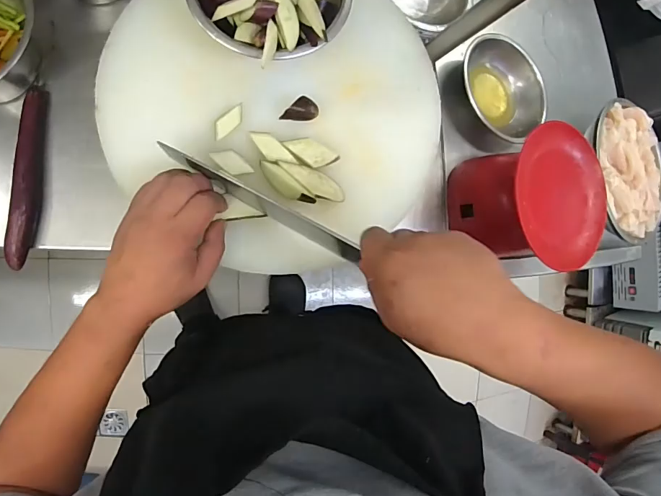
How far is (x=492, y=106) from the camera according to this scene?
59.3cm

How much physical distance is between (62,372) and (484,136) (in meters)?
0.587

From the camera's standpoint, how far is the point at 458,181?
21.59 inches

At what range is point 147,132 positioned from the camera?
36.7 centimetres

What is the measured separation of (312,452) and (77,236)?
36.3 cm

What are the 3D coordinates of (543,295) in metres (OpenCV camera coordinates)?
(0.835, 0.199, 1.581)

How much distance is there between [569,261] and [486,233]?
0.361ft

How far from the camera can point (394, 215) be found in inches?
17.59

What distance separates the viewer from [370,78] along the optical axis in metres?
0.435

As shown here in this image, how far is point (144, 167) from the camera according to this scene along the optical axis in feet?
1.216

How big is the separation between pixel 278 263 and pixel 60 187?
0.275 m

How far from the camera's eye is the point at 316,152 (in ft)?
1.370

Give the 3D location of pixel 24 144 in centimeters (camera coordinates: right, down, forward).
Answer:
(-34.2, -11.2, 40.4)

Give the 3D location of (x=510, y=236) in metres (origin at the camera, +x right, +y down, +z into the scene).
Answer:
(0.217, -0.009, 0.501)

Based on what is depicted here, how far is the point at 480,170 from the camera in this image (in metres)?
0.517

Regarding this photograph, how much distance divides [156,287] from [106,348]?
0.065 metres

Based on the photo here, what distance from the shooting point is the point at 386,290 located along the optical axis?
29.2 centimetres
